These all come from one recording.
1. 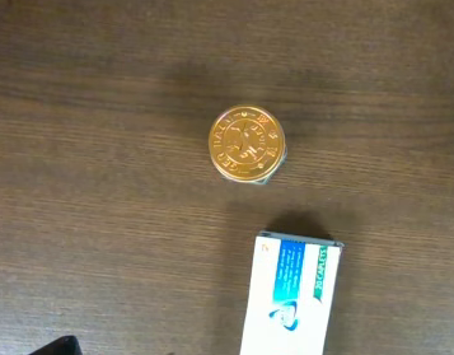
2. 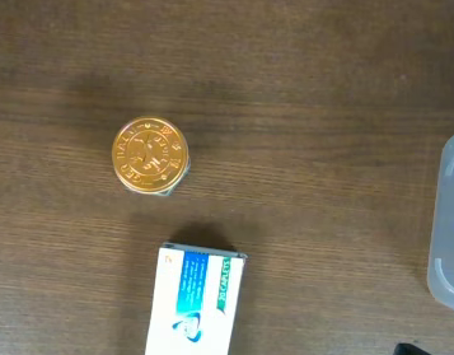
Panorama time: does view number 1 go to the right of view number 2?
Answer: no
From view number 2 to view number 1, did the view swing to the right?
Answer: no
